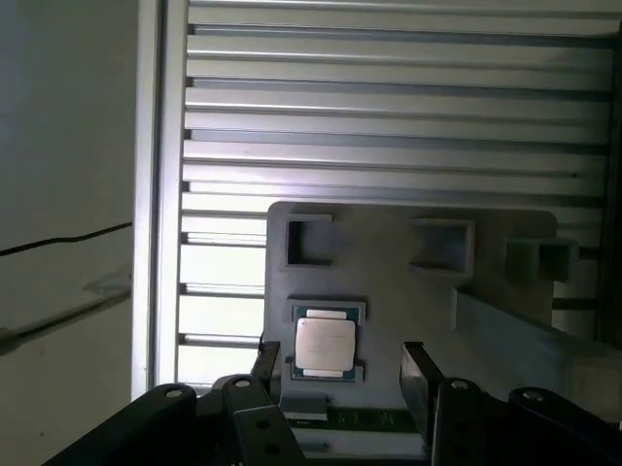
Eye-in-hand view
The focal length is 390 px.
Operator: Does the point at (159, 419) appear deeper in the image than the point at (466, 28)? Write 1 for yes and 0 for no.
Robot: 0
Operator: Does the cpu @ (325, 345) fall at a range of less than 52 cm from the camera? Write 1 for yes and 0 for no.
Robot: 1
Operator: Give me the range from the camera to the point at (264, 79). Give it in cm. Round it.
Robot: Approx. 29 cm.
